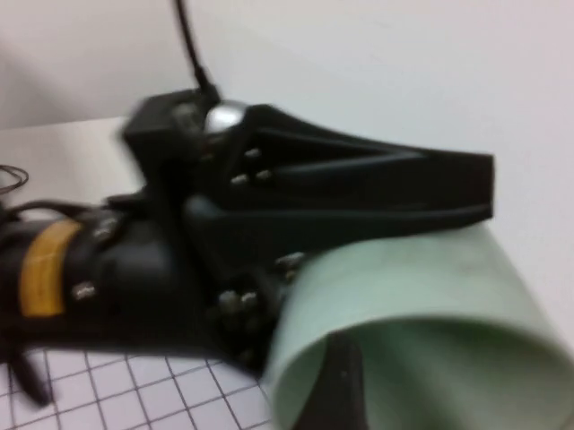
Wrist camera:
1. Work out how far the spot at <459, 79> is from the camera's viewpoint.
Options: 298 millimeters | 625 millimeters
625 millimeters
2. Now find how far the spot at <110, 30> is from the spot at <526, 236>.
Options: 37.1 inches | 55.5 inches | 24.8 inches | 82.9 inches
37.1 inches
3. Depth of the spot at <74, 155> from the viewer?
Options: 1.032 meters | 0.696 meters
1.032 meters
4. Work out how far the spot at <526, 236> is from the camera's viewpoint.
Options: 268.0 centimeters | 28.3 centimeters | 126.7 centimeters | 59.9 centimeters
59.9 centimeters
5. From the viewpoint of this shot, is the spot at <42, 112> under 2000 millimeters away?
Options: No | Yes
Yes
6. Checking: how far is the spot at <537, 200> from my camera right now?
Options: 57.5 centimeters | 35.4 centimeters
57.5 centimeters
